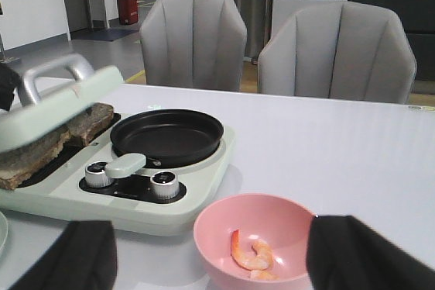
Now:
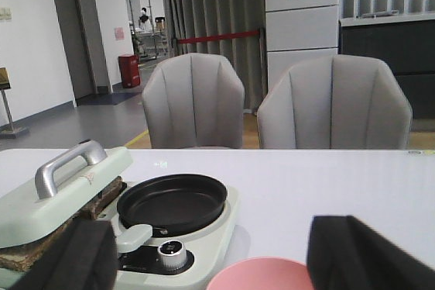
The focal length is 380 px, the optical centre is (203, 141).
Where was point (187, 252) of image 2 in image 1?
[180, 184]
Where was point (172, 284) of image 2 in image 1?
[162, 213]
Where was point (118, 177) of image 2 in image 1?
[110, 107]
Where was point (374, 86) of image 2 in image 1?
[381, 37]
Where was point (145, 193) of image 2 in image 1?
[140, 125]
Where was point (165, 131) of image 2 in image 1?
[161, 71]
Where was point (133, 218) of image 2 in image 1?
[126, 147]
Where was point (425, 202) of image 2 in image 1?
[420, 155]
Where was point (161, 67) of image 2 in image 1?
[161, 1]
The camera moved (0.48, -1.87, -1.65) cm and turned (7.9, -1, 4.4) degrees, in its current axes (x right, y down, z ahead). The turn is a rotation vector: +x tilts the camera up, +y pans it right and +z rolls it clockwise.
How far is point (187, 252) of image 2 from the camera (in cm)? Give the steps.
Match in image 1: (180, 184)
Lens distortion: small
Corrected for the turn = (180, 184) rotated by (-7.9, 1, -4.4) degrees = (192, 240)
Parallax in y = 240 - 252 = -12 px
Pixels from centre = 240 - 141 = 99 px
Depth = (focal length * move down - pixels from centre * move ahead) / parallax = (380 * (-1.87) - 99 * (-1.65)) / (-12) = (-710.6 - (-163.35)) / (-12) = -547.25 / (-12) = 45.6 cm
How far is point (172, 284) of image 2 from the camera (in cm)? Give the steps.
Match in image 1: (162, 213)
Lens distortion: small
Corrected for the turn = (162, 213) rotated by (-7.9, 1, -4.4) degrees = (175, 272)
Parallax in y = 272 - 284 = -12 px
Pixels from centre = 272 - 141 = 131 px
Depth = (focal length * move down - pixels from centre * move ahead) / parallax = (380 * (-1.87) - 131 * (-1.65)) / (-12) = (-710.6 - (-216.15)) / (-12) = -494.45 / (-12) = 41.2 cm
